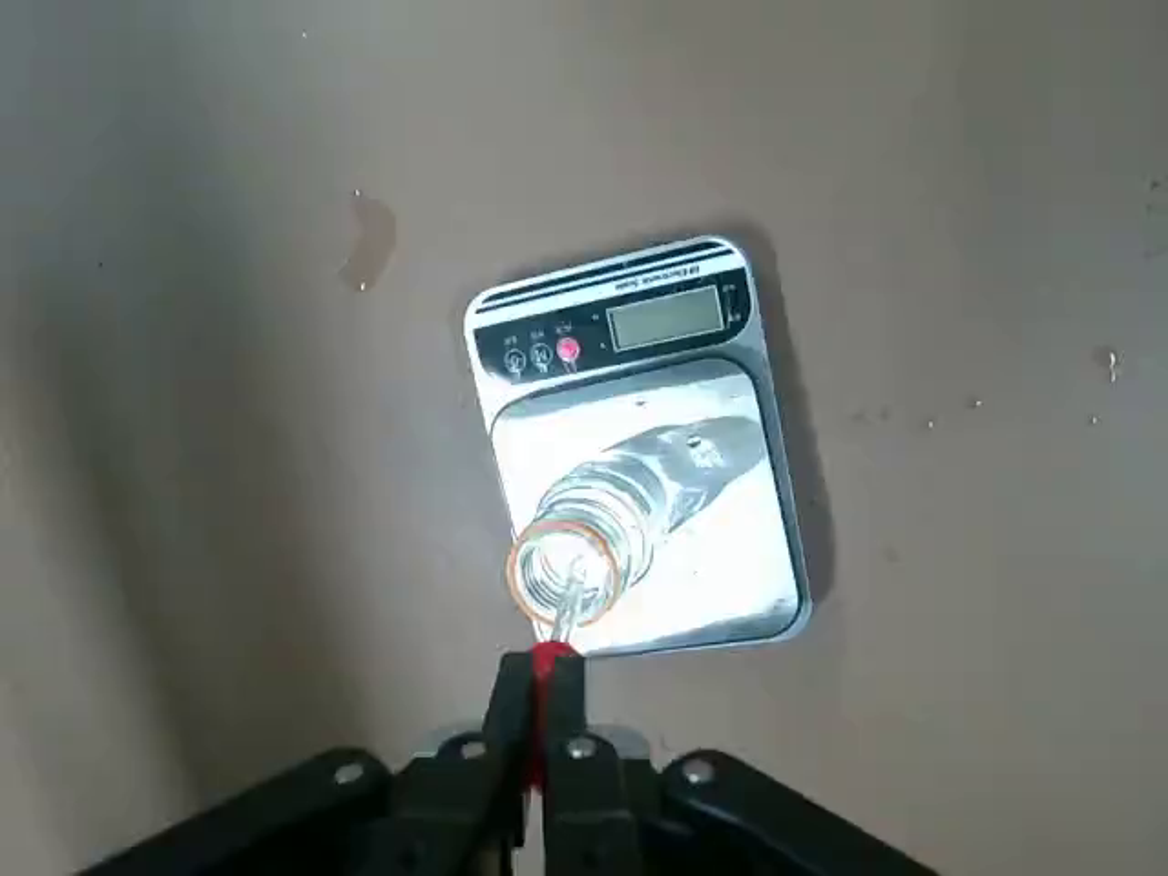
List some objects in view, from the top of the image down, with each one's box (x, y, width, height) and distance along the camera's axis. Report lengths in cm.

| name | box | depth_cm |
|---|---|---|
| silver digital scale | [464, 237, 346, 418] | 36.1 |
| clear glass vial | [507, 416, 258, 225] | 26.6 |

